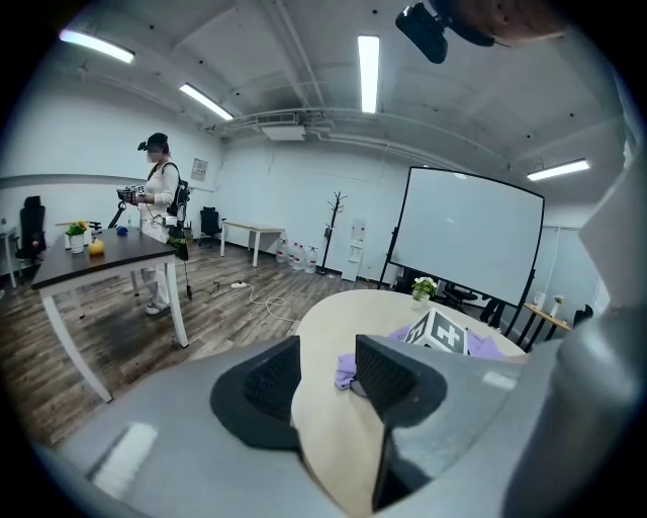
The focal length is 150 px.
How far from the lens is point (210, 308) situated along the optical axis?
134.7 cm

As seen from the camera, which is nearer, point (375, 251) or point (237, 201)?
point (375, 251)

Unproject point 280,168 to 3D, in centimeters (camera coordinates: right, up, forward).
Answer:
(-108.2, 223.5, 325.2)

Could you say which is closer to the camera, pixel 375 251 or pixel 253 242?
pixel 375 251

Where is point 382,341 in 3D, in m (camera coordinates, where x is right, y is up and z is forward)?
(0.039, -0.055, 0.095)

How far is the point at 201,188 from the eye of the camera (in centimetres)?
326.2

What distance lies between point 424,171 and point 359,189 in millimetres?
2049

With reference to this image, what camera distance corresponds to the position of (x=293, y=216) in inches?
131.04

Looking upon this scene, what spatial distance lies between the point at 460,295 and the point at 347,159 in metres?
3.613

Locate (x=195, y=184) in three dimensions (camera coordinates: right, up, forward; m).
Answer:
(-3.410, 2.023, 3.034)

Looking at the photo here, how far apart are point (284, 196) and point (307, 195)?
1.879ft

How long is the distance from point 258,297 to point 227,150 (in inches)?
180.45

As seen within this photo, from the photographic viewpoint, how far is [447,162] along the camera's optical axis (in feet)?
6.702

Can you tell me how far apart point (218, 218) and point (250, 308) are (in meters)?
3.596

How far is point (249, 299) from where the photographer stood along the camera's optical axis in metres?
1.709

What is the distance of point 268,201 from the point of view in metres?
3.416

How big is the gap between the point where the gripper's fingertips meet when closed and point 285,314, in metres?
1.677

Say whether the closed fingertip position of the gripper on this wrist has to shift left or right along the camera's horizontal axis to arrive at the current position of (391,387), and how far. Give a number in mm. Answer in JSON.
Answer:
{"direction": "right", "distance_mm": 28}

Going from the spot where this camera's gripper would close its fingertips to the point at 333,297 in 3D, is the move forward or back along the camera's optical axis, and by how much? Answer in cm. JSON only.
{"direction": "forward", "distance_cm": 51.0}

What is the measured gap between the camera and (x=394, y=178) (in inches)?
109.93

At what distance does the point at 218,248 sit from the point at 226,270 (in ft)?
5.028

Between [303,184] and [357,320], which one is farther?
[303,184]

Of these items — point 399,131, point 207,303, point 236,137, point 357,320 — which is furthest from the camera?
point 236,137

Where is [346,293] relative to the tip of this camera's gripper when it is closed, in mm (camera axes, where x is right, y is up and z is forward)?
(87, -96, 583)

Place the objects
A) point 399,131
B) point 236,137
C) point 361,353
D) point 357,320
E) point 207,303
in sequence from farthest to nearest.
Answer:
point 236,137, point 399,131, point 207,303, point 357,320, point 361,353

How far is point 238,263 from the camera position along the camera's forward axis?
2.714 m

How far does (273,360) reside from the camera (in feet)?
0.252
